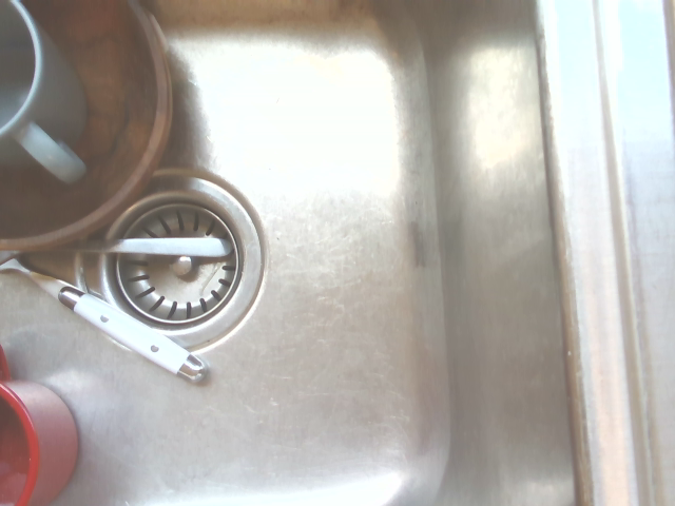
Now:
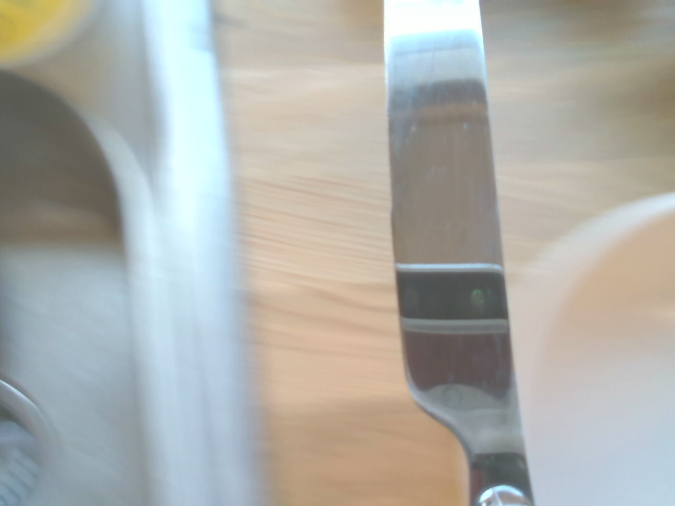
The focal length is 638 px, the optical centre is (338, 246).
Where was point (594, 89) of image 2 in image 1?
out of view
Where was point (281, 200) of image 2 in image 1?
out of view
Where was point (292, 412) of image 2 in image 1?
out of view
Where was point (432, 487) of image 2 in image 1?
out of view
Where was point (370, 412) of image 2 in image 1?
out of view
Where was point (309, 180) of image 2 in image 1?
out of view
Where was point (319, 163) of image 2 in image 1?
out of view
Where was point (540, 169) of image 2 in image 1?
out of view
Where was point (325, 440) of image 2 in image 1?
out of view
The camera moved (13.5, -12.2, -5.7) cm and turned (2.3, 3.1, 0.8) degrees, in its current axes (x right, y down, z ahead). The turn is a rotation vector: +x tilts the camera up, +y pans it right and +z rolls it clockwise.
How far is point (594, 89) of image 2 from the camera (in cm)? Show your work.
Match in image 1: out of view, so can't triangulate
Depth ≈ 32.8 cm
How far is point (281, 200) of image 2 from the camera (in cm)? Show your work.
Match in image 1: out of view, so can't triangulate
Depth ≈ 31.3 cm
